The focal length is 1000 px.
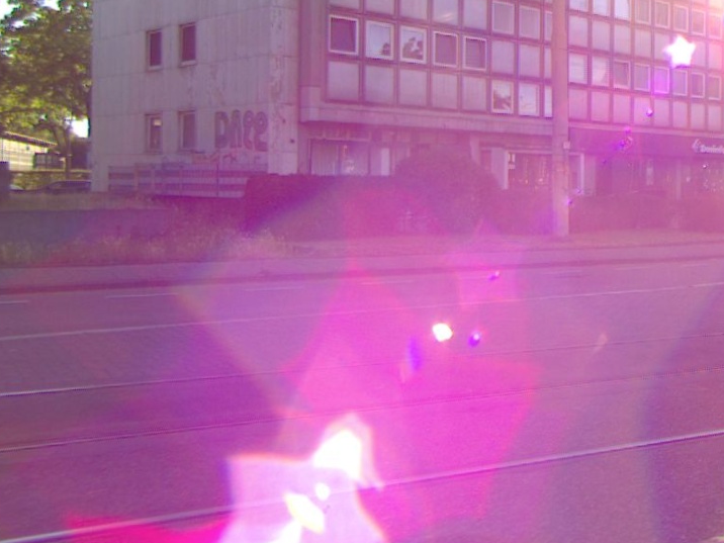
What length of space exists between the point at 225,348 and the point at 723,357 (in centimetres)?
432

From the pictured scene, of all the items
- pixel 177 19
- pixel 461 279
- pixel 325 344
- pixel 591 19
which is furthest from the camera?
pixel 591 19

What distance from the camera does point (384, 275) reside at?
17.3 meters

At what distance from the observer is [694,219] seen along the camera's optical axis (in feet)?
101

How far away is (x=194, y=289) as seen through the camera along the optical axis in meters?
15.2

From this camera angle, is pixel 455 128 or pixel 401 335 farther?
pixel 455 128

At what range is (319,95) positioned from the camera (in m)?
32.9

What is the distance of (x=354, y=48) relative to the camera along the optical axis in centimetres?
3356

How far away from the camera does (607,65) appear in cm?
4125

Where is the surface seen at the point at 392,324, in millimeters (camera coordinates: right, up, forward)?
(346, -518, 10573)

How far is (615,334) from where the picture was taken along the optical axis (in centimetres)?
898

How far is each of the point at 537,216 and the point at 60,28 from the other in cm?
2693

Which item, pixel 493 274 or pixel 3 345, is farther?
pixel 493 274

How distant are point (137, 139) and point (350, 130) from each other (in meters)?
8.93

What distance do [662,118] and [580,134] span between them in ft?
19.8

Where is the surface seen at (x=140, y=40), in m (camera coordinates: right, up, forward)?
(-7.95, 8.22, 38.90)

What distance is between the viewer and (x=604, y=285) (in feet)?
47.6

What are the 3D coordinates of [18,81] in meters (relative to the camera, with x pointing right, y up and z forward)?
(-15.69, 8.77, 51.15)

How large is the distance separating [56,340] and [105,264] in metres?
7.97

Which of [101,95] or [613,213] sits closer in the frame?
[613,213]

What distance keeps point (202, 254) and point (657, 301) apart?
9.59m

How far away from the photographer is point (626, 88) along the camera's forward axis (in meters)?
42.1

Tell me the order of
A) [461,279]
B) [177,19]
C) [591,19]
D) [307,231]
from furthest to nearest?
[591,19] > [177,19] > [307,231] > [461,279]
